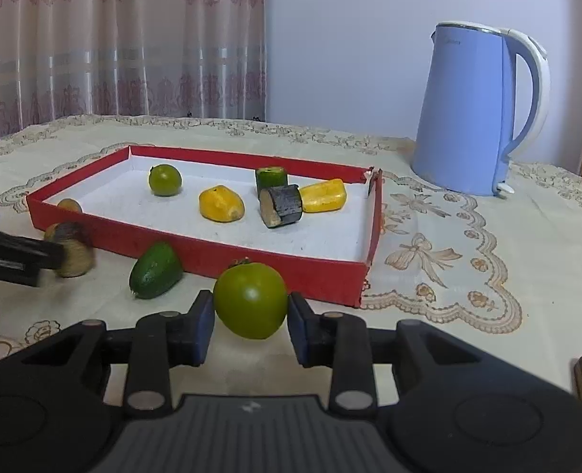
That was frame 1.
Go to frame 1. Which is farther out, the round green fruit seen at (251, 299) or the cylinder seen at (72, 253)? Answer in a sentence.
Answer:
It would be the cylinder.
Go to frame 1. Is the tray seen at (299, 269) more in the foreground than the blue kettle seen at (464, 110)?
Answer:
Yes
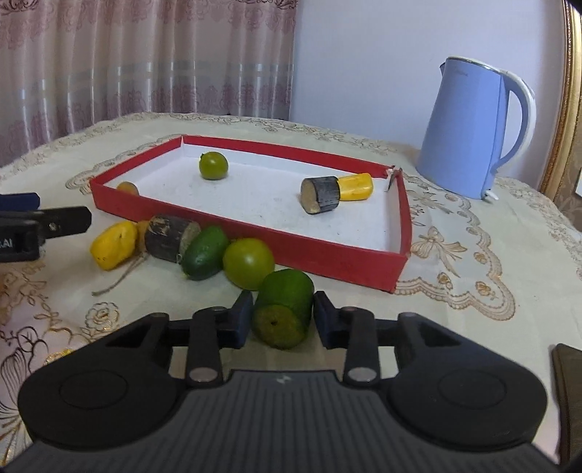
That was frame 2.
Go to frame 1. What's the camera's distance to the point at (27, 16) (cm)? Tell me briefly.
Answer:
Around 66.6 centimetres.
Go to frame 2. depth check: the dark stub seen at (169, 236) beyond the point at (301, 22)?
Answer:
No
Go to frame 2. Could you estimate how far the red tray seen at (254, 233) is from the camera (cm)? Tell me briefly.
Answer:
19.1 centimetres.
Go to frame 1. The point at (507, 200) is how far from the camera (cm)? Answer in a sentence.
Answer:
I'd estimate 43.2 centimetres.
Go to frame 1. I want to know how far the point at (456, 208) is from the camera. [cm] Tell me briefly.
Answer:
39.3 centimetres from the camera.
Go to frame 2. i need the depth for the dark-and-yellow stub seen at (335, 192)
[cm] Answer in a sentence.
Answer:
The depth is 26.5 centimetres.
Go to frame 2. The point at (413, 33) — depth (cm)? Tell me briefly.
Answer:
Looks like 82.2 centimetres.
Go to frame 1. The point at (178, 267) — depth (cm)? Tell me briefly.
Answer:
Estimated at 23.6 centimetres.
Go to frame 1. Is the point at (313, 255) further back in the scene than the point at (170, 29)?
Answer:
No
